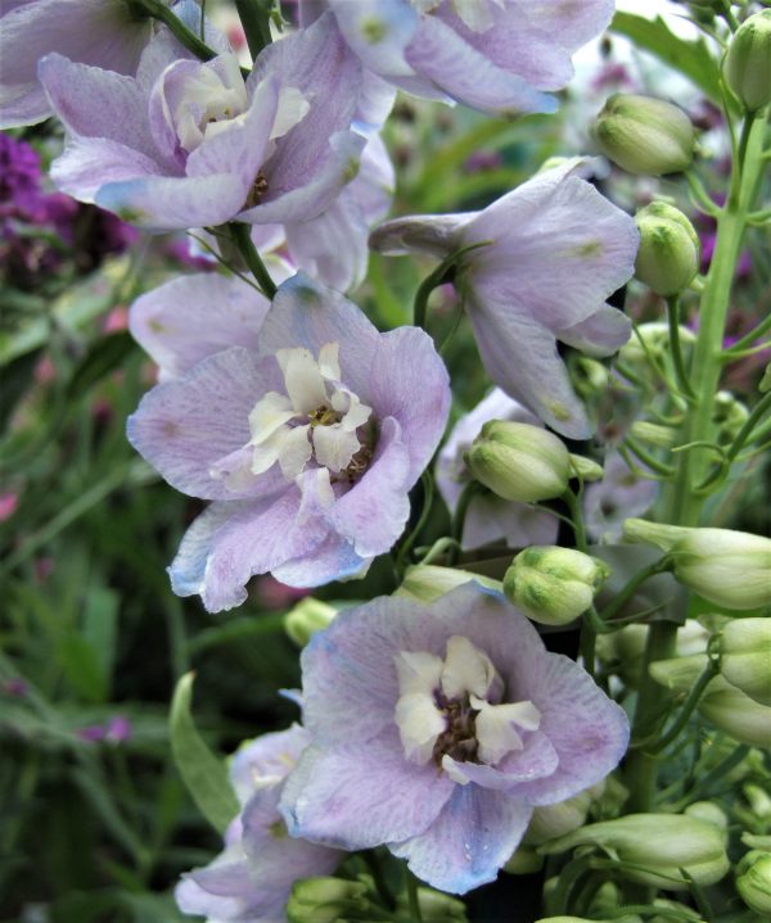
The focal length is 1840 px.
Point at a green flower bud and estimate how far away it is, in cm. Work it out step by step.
Location: (655, 847)
Opposite edges: (539, 847), (727, 858)
Apparent size = sqrt((727 - 539)^2 + (858 - 847)^2) = 188 px
Real size ≈ 3.2 cm
Distance = focal length * real size / apparent size = 1840 * 3.2 / 188 = 31.3 cm
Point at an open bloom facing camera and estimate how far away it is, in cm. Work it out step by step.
Location: (443, 733)
Opposite edges: (300, 759), (618, 707)
Apparent size = sqrt((618 - 300)^2 + (759 - 707)^2) = 322 px
Real size ≈ 5.3 cm
Distance = focal length * real size / apparent size = 1840 * 5.3 / 322 = 30.3 cm
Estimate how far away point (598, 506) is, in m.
0.346
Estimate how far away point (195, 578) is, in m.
0.302
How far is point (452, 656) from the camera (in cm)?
30.7
